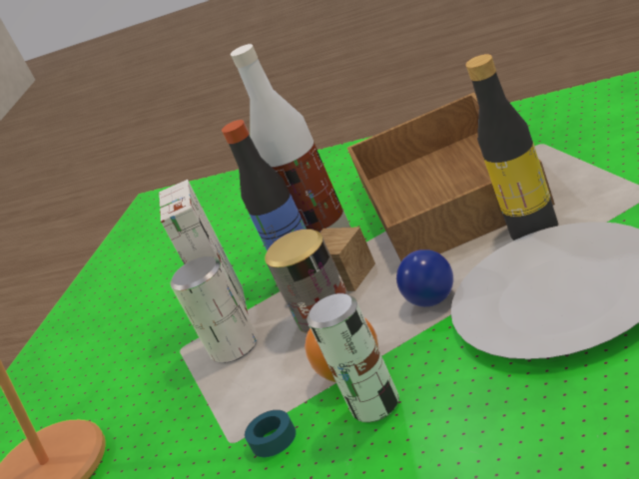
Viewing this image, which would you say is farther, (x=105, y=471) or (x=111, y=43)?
(x=111, y=43)

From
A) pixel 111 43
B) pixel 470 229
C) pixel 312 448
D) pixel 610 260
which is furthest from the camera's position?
pixel 111 43

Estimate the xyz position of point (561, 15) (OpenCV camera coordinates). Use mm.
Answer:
(884, -819, 3570)

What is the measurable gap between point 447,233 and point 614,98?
0.379 meters

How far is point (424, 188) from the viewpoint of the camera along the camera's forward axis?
1.393 meters

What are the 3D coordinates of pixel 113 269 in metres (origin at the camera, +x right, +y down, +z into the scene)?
(-0.332, 0.049, 1.574)

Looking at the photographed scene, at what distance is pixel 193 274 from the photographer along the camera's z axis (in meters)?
1.169

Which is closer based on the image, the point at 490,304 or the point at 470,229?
the point at 490,304

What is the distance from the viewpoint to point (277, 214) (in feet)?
4.113

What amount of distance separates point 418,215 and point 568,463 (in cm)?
42.4

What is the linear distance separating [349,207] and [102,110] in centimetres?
362.9

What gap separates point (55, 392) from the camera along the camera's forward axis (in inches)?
51.65

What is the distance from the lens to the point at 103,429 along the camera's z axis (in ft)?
3.909

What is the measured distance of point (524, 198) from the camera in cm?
114.5

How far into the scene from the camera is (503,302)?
108.9 cm

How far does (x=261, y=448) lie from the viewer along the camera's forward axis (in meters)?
1.022

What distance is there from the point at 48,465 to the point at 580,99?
2.958ft
